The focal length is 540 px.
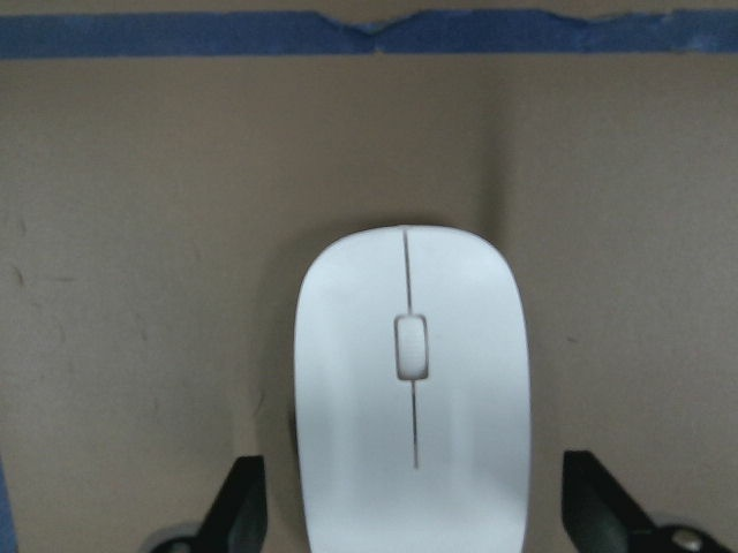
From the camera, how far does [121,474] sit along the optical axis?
16.1 cm

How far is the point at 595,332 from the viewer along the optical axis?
5.87 inches

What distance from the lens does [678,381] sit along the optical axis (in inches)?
6.02

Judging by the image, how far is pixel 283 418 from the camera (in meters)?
0.156

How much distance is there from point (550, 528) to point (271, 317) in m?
0.087

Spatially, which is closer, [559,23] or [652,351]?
[559,23]

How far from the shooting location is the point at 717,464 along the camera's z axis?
16.0 cm

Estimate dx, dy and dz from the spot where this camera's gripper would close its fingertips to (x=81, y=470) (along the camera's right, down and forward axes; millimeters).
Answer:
(-99, 1, 0)

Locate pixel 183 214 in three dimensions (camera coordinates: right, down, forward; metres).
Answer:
(-0.049, -0.016, 0.141)

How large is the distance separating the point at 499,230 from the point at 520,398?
0.043 meters

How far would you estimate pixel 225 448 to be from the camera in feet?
0.520

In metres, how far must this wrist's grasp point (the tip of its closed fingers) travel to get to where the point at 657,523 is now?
0.078

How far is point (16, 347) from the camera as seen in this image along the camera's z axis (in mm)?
150

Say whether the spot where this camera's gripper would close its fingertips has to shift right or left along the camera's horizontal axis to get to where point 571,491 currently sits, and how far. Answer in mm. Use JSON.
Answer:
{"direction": "right", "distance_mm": 34}

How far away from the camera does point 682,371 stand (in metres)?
0.152

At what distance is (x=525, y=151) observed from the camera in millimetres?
137

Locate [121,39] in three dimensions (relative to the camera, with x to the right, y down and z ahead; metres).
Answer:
(-0.061, -0.058, 0.130)

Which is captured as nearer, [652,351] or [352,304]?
[352,304]

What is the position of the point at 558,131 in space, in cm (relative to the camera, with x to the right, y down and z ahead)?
(4.7, -3.7, 13.5)

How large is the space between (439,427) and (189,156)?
0.093m

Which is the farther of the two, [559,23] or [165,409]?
[165,409]

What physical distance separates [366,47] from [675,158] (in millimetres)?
83

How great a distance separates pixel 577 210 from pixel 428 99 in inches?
1.90

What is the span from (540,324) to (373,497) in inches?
2.53
